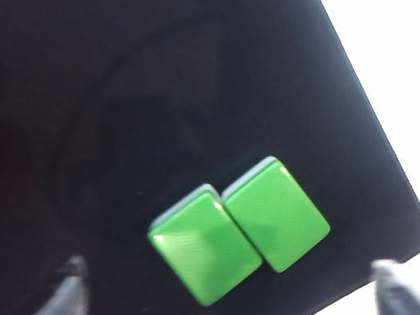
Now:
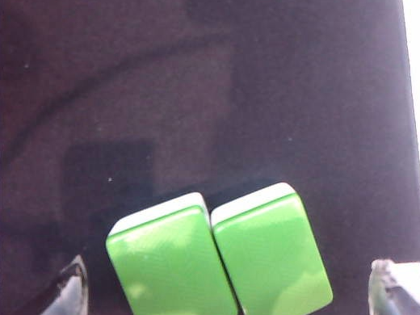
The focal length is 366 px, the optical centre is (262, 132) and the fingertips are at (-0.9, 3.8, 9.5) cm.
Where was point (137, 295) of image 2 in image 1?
[181, 267]
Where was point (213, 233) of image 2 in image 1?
[225, 206]
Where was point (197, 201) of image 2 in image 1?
[207, 188]
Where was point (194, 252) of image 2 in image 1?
[214, 223]
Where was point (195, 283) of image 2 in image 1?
[222, 246]
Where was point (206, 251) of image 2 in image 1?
[223, 220]
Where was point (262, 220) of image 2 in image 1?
[258, 186]
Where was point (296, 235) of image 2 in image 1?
[286, 190]
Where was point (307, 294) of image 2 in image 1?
[309, 230]
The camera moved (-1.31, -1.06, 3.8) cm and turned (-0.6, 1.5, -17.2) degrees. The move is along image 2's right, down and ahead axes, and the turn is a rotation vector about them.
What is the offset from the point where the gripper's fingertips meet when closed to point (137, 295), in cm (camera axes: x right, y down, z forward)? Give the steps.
Match in image 1: (181, 267)
Lens distortion: small
With the camera's turn undone = (181, 267) rotated by (0.6, -1.5, 17.2) degrees = (135, 232)
Parallax in y = 232 - 295 = -63 px
Pixels from centre = 232 - 132 = 100 px
Depth = (focal length * move down - pixels from centre * move ahead) / parallax = (366 * (-1.06) - 100 * 3.8) / (-63) = (-387.96 - 380) / (-63) = -767.96 / (-63) = 12.2 cm
Right of the camera = (x - centre x) * depth / focal length = (137 - 262) * 12.2 / 366 = -4.2 cm
Down from the camera = (y - centre y) * depth / focal length = (295 - 132) * 12.2 / 366 = 5.4 cm
Offset = (right, down, depth) - fingertips = (-4.2, 5.4, 12.2) - (-0.9, 3.8, 9.5) = (-3.3, 1.6, 2.7) cm
Between the fingers? no
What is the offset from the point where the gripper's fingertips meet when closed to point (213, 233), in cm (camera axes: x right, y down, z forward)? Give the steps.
Match in image 1: (225, 206)
Lens distortion: small
With the camera's turn undone = (225, 206) rotated by (0.6, -1.5, 17.2) degrees = (196, 187)
Parallax in y = 187 - 233 = -46 px
Pixels from centre = 187 - 132 = 55 px
Depth = (focal length * move down - pixels from centre * move ahead) / parallax = (366 * (-1.06) - 55 * 3.8) / (-46) = (-387.96 - 209) / (-46) = -596.96 / (-46) = 13.0 cm
Right of the camera = (x - centre x) * depth / focal length = (213 - 262) * 13.0 / 366 = -1.7 cm
Down from the camera = (y - centre y) * depth / focal length = (233 - 132) * 13.0 / 366 = 3.6 cm
Offset = (right, down, depth) - fingertips = (-1.7, 3.6, 13.0) - (-0.9, 3.8, 9.5) = (-0.8, -0.2, 3.5) cm
Between the fingers? no
